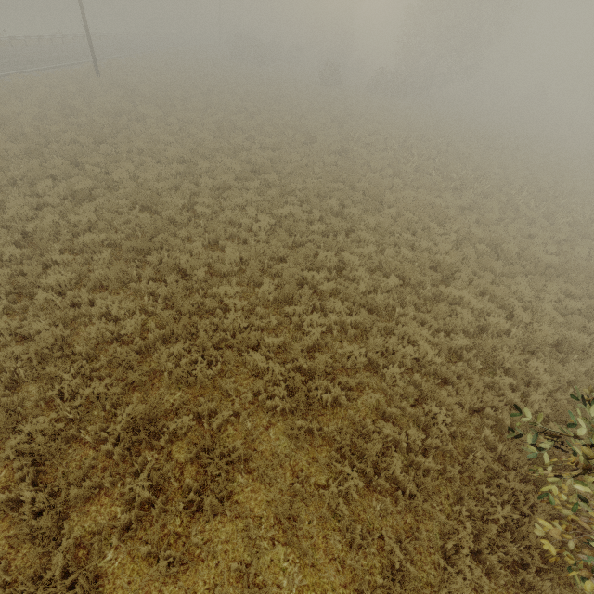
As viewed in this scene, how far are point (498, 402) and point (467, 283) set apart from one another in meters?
4.22

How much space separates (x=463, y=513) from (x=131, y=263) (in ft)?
30.3

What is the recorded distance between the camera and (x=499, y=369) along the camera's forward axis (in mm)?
7250

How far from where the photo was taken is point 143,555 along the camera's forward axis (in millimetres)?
4125

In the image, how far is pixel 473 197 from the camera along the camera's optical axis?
15.4 m

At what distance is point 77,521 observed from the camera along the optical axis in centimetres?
440

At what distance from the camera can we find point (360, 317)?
7.78 metres

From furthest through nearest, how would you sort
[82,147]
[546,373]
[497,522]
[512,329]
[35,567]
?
[82,147] → [512,329] → [546,373] → [497,522] → [35,567]

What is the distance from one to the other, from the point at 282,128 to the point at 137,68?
65.0ft

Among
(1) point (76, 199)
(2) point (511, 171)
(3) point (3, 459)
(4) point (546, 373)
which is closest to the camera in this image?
(3) point (3, 459)

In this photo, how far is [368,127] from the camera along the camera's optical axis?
75.3 ft

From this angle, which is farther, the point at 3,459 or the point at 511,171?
the point at 511,171

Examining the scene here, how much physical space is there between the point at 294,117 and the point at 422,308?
20465 millimetres

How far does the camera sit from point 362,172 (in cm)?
1603

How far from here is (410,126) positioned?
2548cm

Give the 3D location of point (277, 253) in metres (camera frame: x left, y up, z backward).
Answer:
(0.64, 1.38, -9.51)

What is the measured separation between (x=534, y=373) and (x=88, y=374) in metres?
9.85

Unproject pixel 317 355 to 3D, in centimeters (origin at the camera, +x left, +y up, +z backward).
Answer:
(-46, -131, -659)

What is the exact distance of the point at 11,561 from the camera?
158 inches

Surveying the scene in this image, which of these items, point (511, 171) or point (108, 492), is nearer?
point (108, 492)

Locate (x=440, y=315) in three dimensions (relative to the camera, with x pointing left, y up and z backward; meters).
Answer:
(-3.99, -0.50, -8.27)

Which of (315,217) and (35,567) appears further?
(315,217)
